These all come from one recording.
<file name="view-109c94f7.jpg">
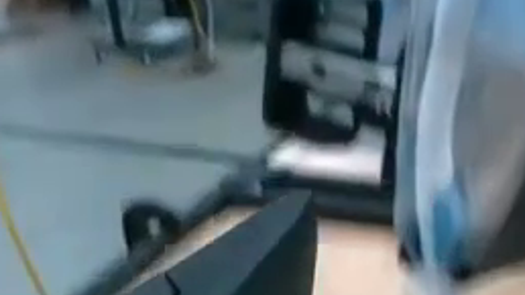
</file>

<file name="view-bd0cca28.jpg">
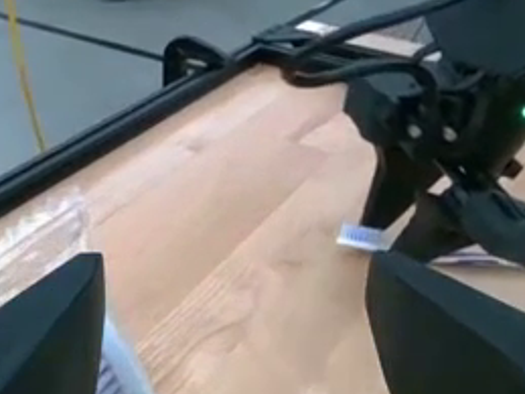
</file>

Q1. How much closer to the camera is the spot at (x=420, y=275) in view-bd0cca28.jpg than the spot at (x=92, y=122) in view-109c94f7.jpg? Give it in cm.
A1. 381 centimeters

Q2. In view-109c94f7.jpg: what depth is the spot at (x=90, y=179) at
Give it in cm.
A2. Roughly 318 centimeters

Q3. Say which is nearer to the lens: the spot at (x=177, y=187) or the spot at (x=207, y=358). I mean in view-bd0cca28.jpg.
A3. The spot at (x=207, y=358)

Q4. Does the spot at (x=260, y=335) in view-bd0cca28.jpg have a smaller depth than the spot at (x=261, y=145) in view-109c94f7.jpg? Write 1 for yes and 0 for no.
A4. 1

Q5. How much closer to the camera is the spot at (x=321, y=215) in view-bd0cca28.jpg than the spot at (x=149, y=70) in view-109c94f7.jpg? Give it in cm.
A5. 429 centimeters

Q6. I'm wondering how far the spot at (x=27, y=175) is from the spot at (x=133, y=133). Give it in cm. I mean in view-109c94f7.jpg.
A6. Roughly 58 centimeters

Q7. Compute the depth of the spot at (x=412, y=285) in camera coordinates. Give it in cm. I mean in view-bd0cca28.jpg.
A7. Roughly 10 centimeters

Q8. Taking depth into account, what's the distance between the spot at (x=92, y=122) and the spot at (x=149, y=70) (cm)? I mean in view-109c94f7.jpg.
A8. Roughly 98 centimeters

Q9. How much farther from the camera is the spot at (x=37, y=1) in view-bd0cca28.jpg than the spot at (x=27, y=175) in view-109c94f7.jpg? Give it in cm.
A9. 50 centimeters

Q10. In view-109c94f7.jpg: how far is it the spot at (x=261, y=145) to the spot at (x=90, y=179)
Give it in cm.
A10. Roughly 78 centimeters

